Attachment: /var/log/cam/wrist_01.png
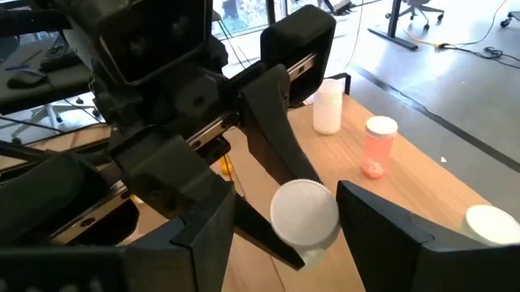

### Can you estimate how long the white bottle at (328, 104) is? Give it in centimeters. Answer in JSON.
{"result_cm": 6.7}

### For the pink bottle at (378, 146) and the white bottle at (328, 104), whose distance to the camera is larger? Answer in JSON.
{"result": "white bottle"}

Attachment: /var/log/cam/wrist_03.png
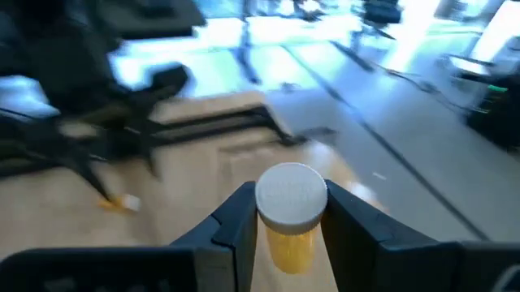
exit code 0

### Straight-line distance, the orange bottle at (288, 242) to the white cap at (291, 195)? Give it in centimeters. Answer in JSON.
{"result_cm": 2.1}

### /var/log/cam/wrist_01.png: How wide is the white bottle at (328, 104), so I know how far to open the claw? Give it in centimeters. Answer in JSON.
{"result_cm": 3.3}

